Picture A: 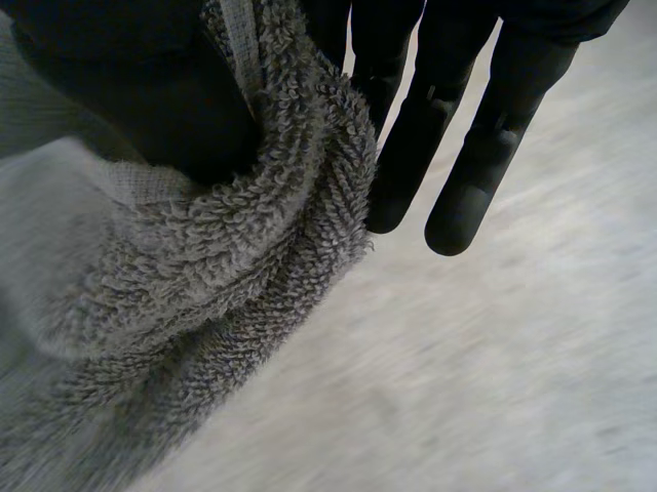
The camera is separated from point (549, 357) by 59.6 cm.
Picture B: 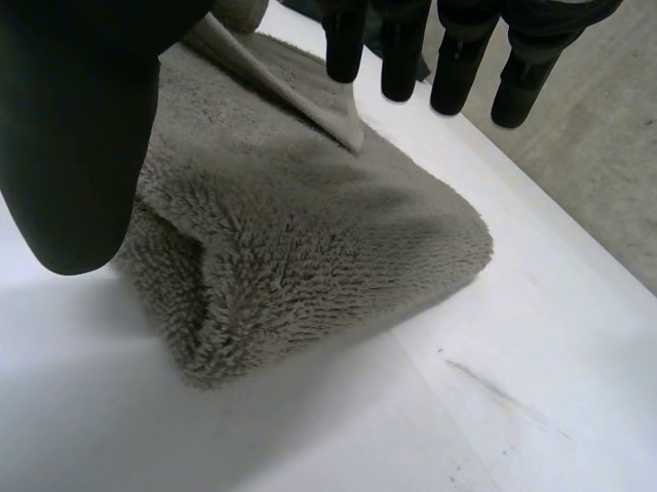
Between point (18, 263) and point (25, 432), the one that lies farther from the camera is point (18, 263).
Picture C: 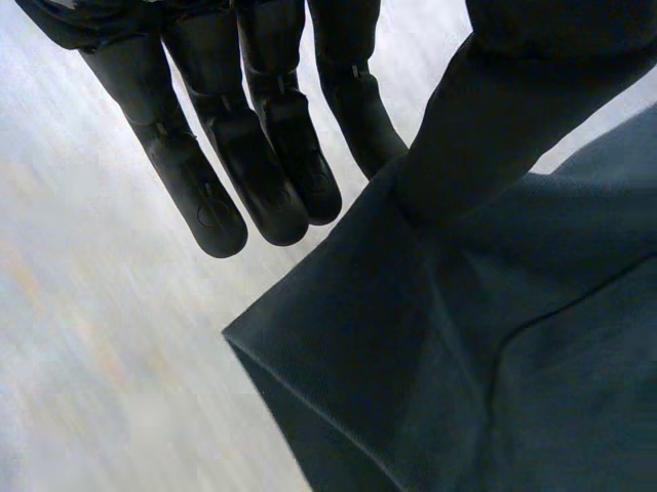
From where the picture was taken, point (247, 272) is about 62.0 cm away.
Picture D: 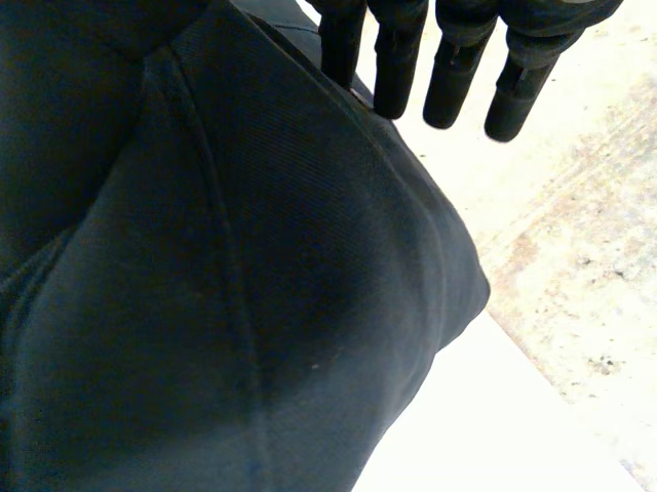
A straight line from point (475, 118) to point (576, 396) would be 45.1 cm long.
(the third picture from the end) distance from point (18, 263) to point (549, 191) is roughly 68.0 cm
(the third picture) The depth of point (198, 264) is 60.6 cm.
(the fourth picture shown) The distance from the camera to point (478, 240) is 64.4 cm.
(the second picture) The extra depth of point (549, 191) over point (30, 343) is 52.0 cm.
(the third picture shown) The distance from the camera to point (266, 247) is 63.8 cm.
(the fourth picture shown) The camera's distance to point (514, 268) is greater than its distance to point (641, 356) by 10.0 cm.
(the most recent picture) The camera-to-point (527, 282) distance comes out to 59.5 cm.
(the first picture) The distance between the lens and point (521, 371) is 57.5 cm.
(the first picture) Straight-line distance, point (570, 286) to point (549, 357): 11.9 cm.
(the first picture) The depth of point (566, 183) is 67.1 cm.
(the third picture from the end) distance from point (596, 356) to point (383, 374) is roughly 21.4 cm
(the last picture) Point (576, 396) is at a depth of 53.7 cm.
